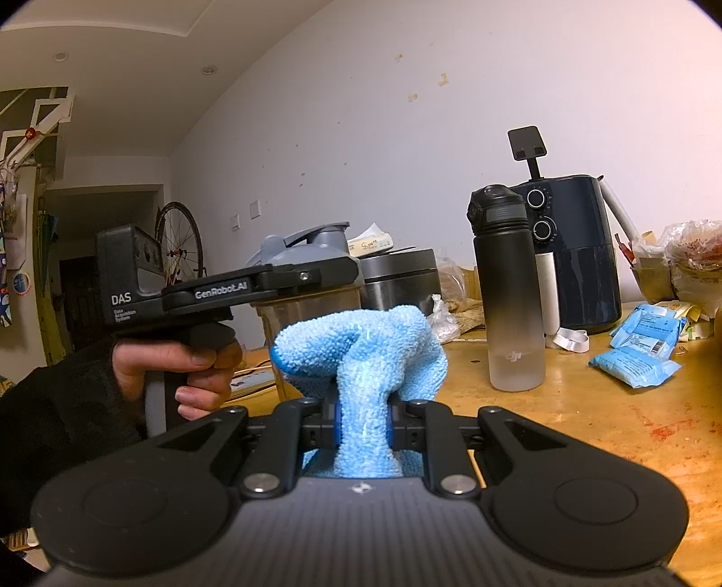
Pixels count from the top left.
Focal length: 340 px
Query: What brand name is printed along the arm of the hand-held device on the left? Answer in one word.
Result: GenRobot.AI
Query: For pixel (140, 218) and the dark air fryer seen at (573, 252), how much farther from the camera is the first in centimetres? Format: JSON
Result: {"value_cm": 233.2}
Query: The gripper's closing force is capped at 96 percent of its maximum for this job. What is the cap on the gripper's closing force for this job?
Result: The closing force is capped at 96 percent of its maximum.
Query: Range to the light blue microfibre cloth seen at (361, 347) in centimetres? Format: JSON
Result: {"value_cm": 11.1}
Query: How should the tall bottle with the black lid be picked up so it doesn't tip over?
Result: Grip it firmly around the middle of its body and lift it straight up, keeping it upright.
Query: How far does the camera sit from the spot seen at (401, 280) in centimetres? Format: JSON
Result: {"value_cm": 71.8}
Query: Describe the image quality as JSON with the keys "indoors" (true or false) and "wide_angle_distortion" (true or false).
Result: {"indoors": true, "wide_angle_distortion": true}
